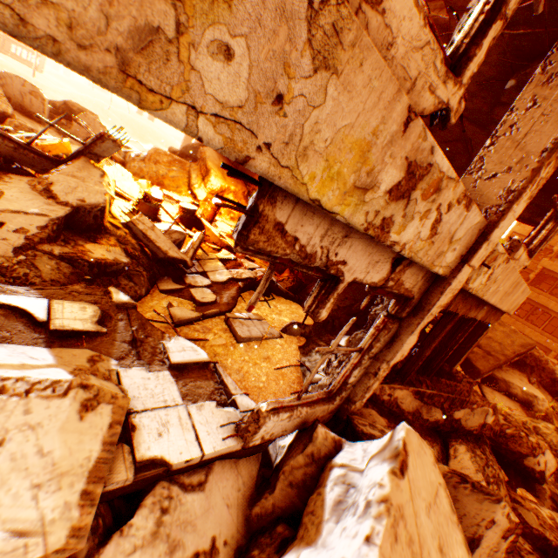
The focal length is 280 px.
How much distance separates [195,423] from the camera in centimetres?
272

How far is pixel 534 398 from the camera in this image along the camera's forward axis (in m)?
8.82

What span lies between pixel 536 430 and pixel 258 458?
7.61m

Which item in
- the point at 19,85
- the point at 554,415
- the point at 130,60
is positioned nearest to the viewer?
the point at 130,60

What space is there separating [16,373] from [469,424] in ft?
18.9

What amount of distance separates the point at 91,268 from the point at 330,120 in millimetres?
4600

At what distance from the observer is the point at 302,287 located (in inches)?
335

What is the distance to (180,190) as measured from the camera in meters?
12.7

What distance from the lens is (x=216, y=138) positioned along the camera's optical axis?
1030mm

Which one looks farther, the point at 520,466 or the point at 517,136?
the point at 520,466

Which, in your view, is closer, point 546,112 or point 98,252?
point 546,112

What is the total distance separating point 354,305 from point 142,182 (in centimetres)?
793

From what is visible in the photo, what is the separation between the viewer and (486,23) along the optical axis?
5.35 ft

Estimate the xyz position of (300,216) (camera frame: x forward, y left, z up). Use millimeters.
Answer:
(1585, -121, 354)

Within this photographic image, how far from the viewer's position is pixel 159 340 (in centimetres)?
356

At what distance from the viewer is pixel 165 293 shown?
5539 millimetres

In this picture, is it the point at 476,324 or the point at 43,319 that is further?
the point at 476,324

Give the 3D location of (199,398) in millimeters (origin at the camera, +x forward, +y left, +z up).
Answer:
(3074, 879, -1321)

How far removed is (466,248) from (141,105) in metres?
3.14

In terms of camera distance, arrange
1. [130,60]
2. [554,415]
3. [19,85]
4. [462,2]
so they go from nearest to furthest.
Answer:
[130,60] < [462,2] < [554,415] < [19,85]

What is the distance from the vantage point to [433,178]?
1.92m

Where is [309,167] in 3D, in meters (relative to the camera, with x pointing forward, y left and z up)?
(1.32, -0.14, 0.53)

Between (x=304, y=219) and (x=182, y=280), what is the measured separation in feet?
16.4
